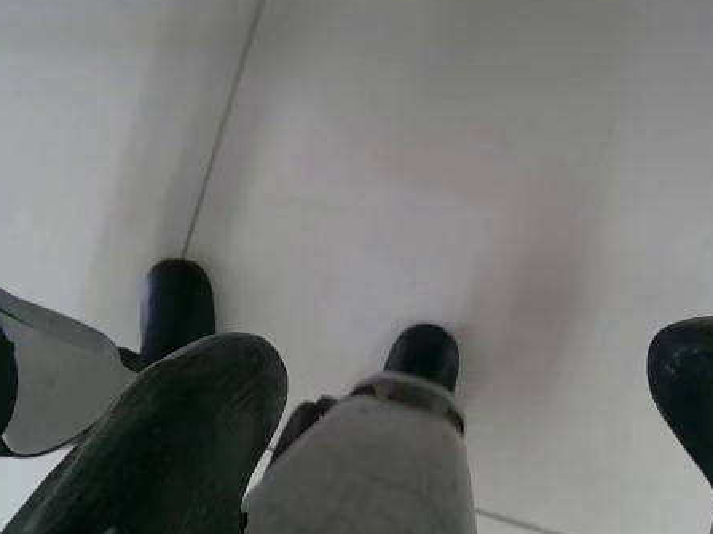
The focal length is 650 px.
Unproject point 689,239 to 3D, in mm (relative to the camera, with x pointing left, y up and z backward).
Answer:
(-311, 26, -574)

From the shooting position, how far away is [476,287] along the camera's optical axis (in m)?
0.591

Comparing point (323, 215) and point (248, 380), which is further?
point (323, 215)

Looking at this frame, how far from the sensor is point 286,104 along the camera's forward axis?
2.048 feet

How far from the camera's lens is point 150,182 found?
628mm

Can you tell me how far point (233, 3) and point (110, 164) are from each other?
19.4 centimetres

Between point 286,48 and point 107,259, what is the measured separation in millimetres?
261

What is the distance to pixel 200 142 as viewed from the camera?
24.72 inches

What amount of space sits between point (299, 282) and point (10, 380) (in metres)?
0.299

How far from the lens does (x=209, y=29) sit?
63.7 cm

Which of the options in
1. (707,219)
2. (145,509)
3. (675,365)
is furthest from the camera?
(707,219)

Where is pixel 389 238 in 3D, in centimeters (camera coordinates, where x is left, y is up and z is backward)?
(-3.2, 2.7, -60.5)

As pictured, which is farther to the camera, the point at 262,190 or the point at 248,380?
the point at 262,190

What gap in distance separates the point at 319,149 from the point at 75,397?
0.325m

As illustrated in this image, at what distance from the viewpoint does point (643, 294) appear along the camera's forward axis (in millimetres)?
573

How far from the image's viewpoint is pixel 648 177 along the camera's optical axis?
585mm

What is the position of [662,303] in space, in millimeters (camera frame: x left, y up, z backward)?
(-283, -33, -570)

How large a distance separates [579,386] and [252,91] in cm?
41.4

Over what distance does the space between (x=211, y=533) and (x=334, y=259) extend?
1.743 ft

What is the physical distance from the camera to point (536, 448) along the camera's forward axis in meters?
0.572

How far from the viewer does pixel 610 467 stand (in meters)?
0.561

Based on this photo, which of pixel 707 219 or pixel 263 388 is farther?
pixel 707 219

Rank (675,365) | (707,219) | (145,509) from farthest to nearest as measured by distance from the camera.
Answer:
(707,219), (675,365), (145,509)
